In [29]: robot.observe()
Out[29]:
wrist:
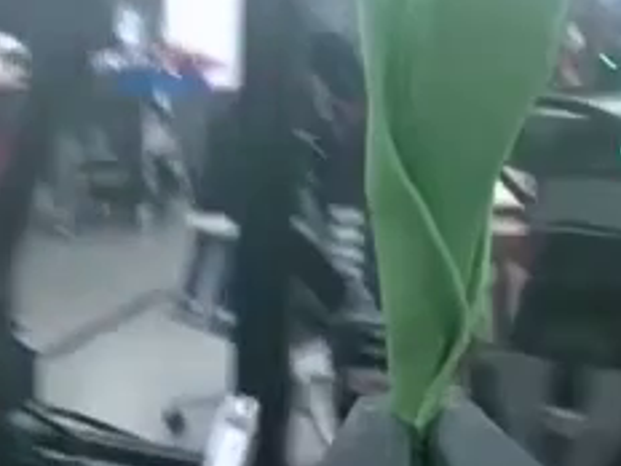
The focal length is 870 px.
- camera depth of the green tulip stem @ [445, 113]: 0.10 meters
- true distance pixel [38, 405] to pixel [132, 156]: 3.96 meters
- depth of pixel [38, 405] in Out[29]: 0.73 meters
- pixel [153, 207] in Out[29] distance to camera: 4.79 meters
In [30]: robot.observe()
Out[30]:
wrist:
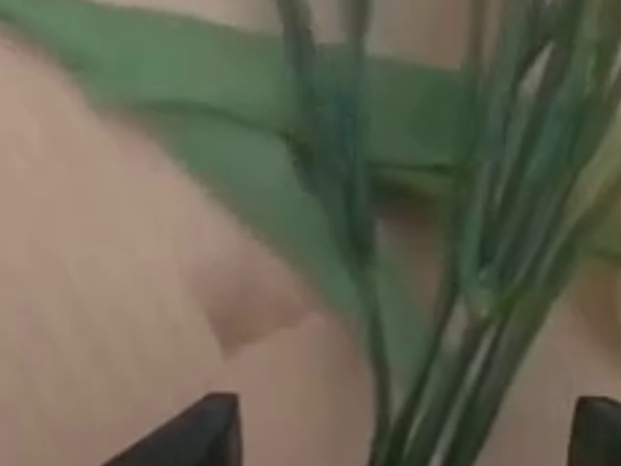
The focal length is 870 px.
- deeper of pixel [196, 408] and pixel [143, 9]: pixel [143, 9]
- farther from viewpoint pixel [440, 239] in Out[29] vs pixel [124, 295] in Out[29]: pixel [124, 295] in Out[29]
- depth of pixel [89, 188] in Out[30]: 0.14 meters
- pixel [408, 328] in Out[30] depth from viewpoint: 0.13 meters
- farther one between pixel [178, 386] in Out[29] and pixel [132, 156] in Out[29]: pixel [132, 156] in Out[29]
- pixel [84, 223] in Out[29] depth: 4.56 meters
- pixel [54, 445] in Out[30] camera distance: 0.13 meters
